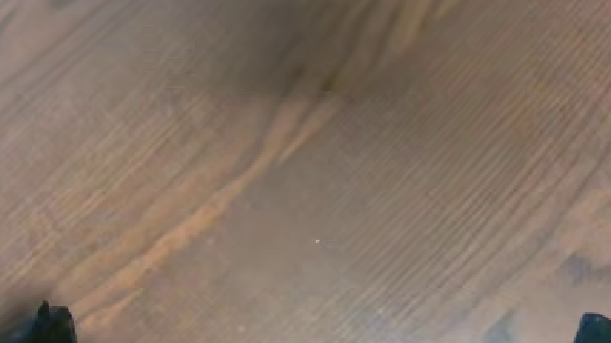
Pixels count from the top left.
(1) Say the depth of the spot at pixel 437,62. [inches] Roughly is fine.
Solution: 14
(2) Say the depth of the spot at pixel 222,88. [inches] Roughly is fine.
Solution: 16
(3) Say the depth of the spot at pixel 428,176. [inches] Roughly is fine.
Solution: 14
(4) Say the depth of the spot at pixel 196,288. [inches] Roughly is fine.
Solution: 15
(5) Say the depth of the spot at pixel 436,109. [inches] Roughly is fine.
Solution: 14
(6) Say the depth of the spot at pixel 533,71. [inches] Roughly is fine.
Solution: 13
